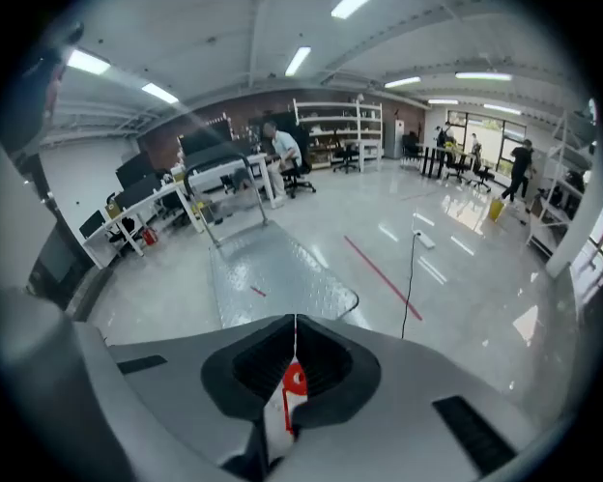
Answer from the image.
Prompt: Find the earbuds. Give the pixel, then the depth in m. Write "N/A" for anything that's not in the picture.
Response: N/A

Prompt: Estimate the true distance between the cart seen at (272, 269) and pixel (229, 257). (Unit: m) Roughly is fine. Write "N/A" for anything that's not in the picture.
Response: ~0.38 metres.

